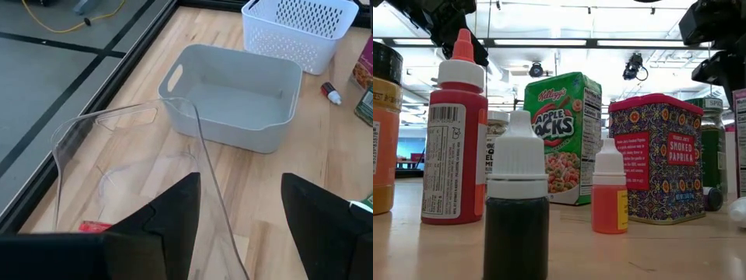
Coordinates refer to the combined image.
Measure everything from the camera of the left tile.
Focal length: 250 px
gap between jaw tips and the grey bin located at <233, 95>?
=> Approximately 0.365 m
